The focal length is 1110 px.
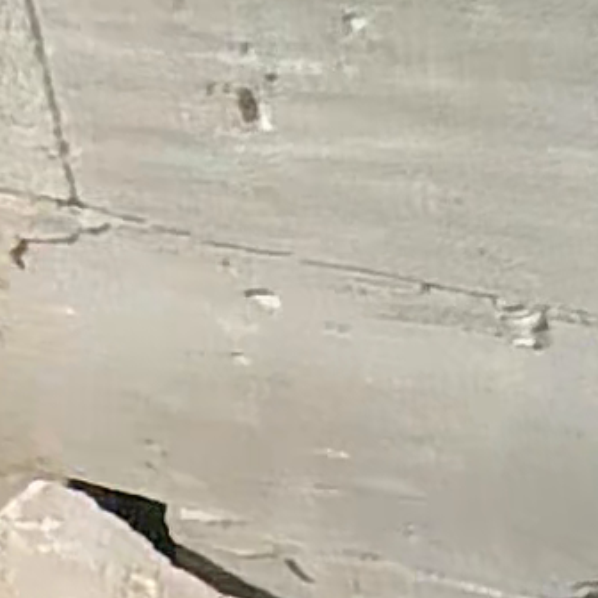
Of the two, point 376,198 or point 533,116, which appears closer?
point 533,116

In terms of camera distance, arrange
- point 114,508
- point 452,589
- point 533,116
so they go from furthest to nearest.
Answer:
point 114,508 > point 452,589 > point 533,116

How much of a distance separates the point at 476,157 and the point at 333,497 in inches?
9.23

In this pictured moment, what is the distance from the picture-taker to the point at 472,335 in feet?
1.54

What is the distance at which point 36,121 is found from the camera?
481 mm

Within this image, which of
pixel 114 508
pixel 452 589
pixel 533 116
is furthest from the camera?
pixel 114 508

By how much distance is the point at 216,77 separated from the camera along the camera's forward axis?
1.408 feet

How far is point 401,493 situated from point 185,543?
0.529 ft

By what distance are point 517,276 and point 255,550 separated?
10.77 inches

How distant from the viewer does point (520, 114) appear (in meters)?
0.39

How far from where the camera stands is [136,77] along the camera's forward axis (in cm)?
44.7

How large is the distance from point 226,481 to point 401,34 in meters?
0.30

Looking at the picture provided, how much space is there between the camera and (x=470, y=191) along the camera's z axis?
0.42 m

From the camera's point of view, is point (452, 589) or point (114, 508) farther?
point (114, 508)

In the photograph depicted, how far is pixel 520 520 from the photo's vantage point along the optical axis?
53.5cm

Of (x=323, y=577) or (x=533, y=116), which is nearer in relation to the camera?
(x=533, y=116)

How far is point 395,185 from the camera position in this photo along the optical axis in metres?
0.43

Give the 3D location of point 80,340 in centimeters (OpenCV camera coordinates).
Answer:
(-10.9, 2.1, 56.9)

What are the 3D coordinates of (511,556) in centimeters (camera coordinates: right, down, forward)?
(10.8, 13.0, 55.3)

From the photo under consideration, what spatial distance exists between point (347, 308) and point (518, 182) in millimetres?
107

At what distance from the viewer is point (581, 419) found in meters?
0.48

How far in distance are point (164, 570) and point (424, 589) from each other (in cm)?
14.3

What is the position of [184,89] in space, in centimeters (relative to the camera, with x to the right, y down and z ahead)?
(-4.4, -8.1, 43.9)
